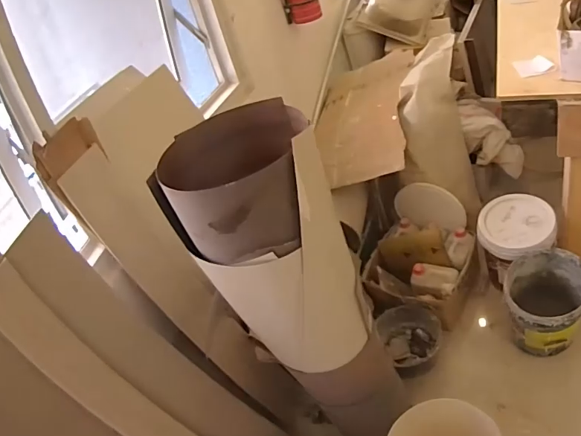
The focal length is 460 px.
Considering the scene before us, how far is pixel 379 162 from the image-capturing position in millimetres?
1634

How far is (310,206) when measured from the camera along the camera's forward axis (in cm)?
81.7

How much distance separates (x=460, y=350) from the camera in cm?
156.8

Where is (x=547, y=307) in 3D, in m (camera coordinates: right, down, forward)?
(0.874, 0.345, 1.404)

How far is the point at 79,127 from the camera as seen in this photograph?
3.416ft

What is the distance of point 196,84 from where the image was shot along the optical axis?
1.681 meters

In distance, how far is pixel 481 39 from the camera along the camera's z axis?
227.6 cm

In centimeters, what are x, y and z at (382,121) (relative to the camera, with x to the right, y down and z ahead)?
(34.7, -36.6, 167.8)

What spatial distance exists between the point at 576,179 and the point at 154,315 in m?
1.378

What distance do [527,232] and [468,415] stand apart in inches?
29.79

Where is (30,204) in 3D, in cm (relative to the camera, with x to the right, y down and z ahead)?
(-71.2, -0.6, 109.0)

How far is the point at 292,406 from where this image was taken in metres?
1.727

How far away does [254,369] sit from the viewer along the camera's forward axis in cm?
147.7

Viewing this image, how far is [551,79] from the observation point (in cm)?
126.6
